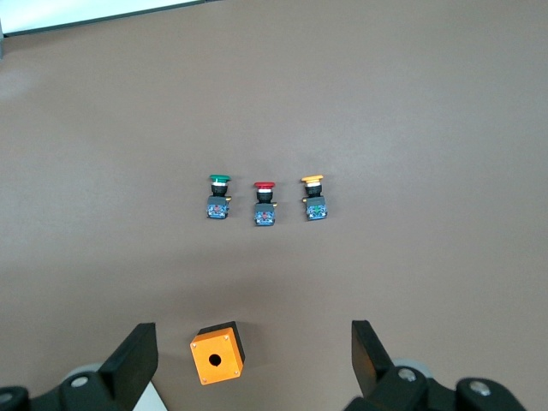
Compute the norm of the vector from the spot at pixel 488,58 to the spot at pixel 333,305. [cm] A rough figure will do.
=> Approximately 52 centimeters
How much distance separates the camera from the spot at pixel 294,229? [cm] A rough figure will do.
=> Approximately 62 centimeters
Let me check the distance from the spot at pixel 141,298 to the spot at pixel 476,89. [cm] A rough figure will do.
=> Approximately 73 centimeters
Find the distance between the spot at pixel 413,240 and the camera. [cm] A rough figure will do.
=> Approximately 61 centimeters
